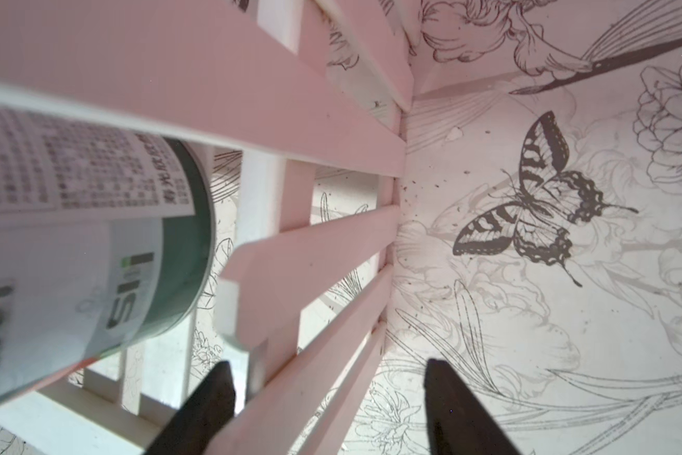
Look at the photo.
With respect to the gripper, is the can at pixel (27,229) located on the left or on the right? Format: JSON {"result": "left"}
